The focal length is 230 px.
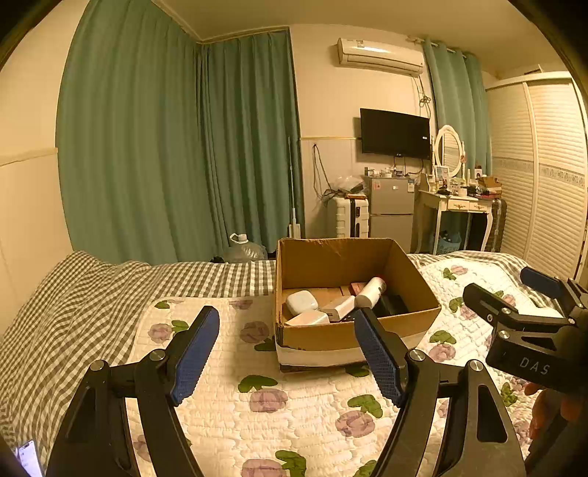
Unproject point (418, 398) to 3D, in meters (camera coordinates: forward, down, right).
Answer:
(0.053, 0.049, 0.044)

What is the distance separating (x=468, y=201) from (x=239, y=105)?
89.74 inches

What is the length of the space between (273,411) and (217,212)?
2112 millimetres

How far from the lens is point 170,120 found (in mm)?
1308

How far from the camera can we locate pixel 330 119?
1792 millimetres

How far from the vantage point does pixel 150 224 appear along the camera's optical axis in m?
1.19

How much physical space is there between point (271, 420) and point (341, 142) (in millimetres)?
2091

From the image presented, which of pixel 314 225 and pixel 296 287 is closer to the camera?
pixel 296 287

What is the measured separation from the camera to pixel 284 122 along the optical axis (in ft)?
6.17

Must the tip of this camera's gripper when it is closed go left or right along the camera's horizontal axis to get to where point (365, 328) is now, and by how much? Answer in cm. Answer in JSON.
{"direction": "right", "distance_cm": 3.9}

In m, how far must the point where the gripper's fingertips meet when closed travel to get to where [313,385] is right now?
0.20

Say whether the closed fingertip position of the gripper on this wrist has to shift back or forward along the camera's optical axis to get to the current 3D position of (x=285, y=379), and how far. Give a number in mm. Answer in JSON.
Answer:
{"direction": "forward", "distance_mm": 144}

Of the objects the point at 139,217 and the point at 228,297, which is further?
the point at 139,217

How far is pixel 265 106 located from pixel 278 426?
226.0 centimetres

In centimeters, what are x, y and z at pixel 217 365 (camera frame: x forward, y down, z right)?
(28.8, 16.6, -9.8)

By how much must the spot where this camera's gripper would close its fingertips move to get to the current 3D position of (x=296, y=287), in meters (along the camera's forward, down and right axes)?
(0.297, 0.034, 0.022)

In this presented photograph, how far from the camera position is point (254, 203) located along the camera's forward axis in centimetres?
215.6

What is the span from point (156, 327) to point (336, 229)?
5.072ft

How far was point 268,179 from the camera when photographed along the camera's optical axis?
2.06m

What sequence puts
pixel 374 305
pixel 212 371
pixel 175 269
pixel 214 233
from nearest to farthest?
pixel 212 371
pixel 374 305
pixel 175 269
pixel 214 233

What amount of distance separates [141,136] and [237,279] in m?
1.19

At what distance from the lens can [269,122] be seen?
1.89m

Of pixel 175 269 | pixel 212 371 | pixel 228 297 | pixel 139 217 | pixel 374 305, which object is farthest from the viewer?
pixel 139 217

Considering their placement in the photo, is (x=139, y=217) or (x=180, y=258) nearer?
(x=139, y=217)

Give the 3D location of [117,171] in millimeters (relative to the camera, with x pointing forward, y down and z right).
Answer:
(890, -414, -879)

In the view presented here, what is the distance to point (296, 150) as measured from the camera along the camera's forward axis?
1.93 metres

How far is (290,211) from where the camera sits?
7.130ft
